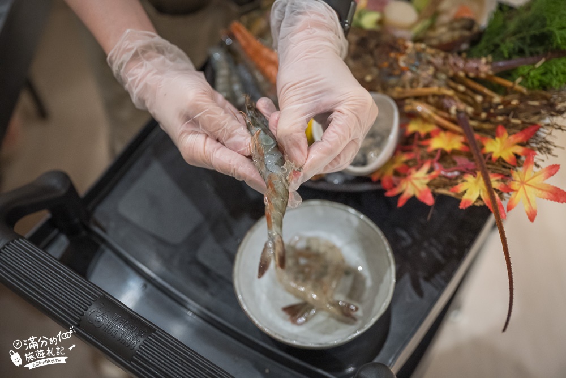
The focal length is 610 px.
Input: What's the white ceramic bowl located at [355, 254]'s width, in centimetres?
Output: I'd estimate 15.9 cm.
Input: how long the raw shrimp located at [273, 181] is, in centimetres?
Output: Maybe 15.2 cm.
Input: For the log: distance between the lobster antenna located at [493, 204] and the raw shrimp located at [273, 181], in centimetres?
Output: Straight line: 20.4 cm.
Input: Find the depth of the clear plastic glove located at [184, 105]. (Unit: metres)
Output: 0.569 m.
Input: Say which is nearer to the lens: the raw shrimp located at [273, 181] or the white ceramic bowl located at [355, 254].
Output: That's the raw shrimp.
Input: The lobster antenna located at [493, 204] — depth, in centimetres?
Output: Looks like 55.5 cm.
